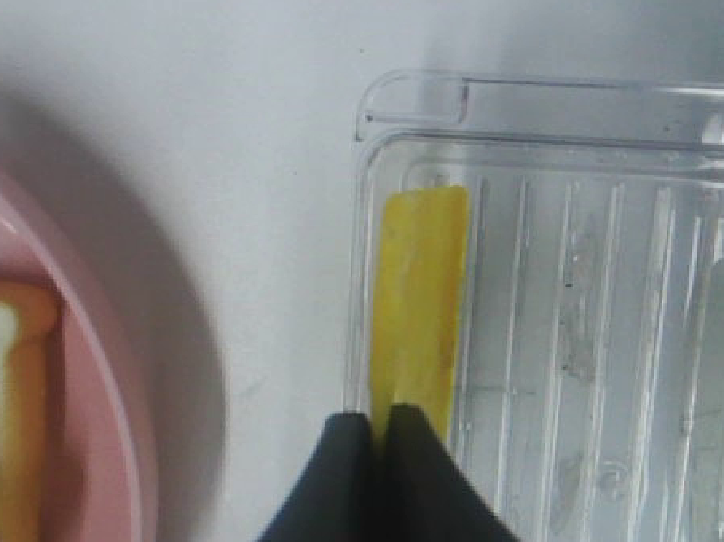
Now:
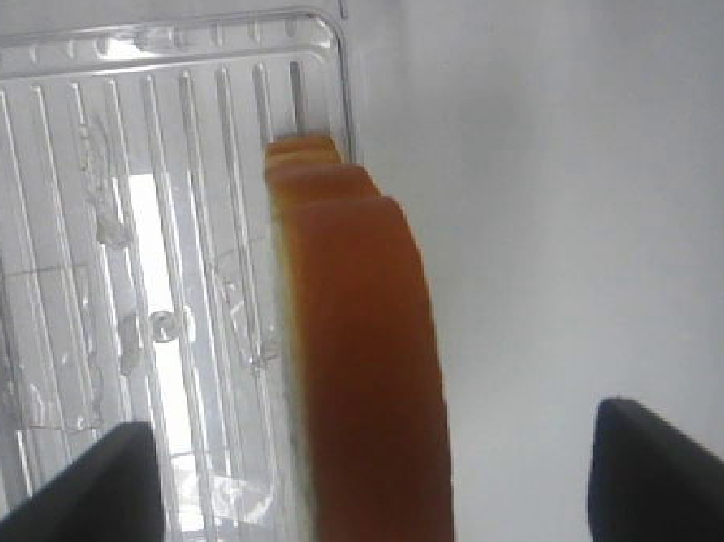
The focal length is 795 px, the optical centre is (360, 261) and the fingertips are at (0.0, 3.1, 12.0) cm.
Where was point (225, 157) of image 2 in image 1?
out of view
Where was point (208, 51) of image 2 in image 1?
out of view
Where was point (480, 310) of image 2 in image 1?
out of view
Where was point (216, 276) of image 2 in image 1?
[688, 437]
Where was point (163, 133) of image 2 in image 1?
[667, 259]
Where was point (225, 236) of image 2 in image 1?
[713, 392]
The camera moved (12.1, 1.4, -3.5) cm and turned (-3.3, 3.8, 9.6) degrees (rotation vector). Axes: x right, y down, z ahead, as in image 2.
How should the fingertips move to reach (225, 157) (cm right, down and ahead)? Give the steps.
Match in image 1: out of view, so can't triangulate
Depth: about 24.2 cm
Right of the camera = (x - centre x) * depth / focal length = (225 - 360) * 24.2 / 795 = -4.1 cm
Down from the camera = (y - centre y) * depth / focal length = (157 - 261) * 24.2 / 795 = -3.2 cm
From the fingertips = (right, down, depth) - fingertips = (-4.1, -3.2, 24.2) - (0.0, 3.1, 12.0) = (-4.1, -6.3, 12.2) cm
If I closed now, would that point be between the fingertips? no
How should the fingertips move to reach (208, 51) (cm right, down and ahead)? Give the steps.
Match in image 1: out of view, so can't triangulate
Depth: about 23.6 cm
Right of the camera = (x - centre x) * depth / focal length = (208 - 360) * 23.6 / 795 = -4.5 cm
Down from the camera = (y - centre y) * depth / focal length = (51 - 261) * 23.6 / 795 = -6.2 cm
From the fingertips = (right, down, depth) - fingertips = (-4.5, -6.2, 23.6) - (0.0, 3.1, 12.0) = (-4.5, -9.3, 11.6) cm
If I closed now, would that point be between the fingertips? no
